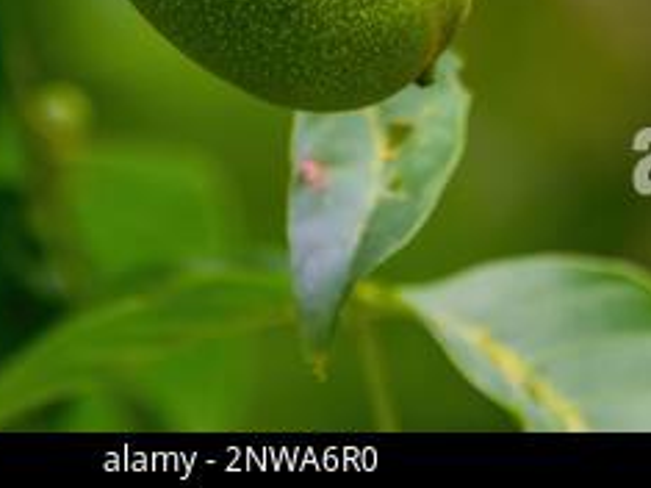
What's the camera's distance to the green leaf @ 120,345? No need to be exact.

Maybe 496 millimetres.

Depth to the sunlit leaf @ 367,189, please. No need to be exact.

About 451 millimetres from the camera.

how far apart the sunlit leaf @ 367,189 and the green leaf @ 120,345
No need to be exact.

64 millimetres

How wide does the sunlit leaf @ 367,189 measure? No need to be exact.

Probably around 20 millimetres.

